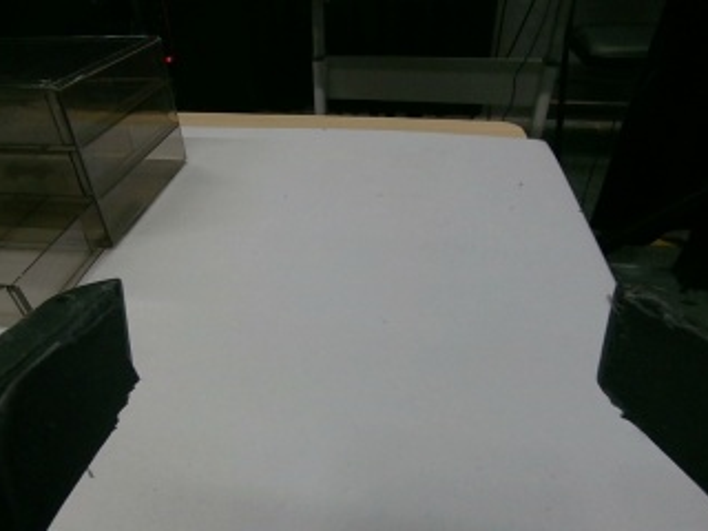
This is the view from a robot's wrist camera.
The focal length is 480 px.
<question>Which would the camera see as farther away: pixel (x=432, y=483) or pixel (x=441, y=147)?</question>
<answer>pixel (x=441, y=147)</answer>
<question>how far behind pixel (x=109, y=379), depth-wise, is pixel (x=403, y=71)? Answer in centimetres. No need to be exact. Write numbers in words.</question>
<answer>one hundred fifty-six centimetres</answer>
<question>Less than 9.7 centimetres between the lens and pixel (x=594, y=361)?</question>
<answer>no</answer>
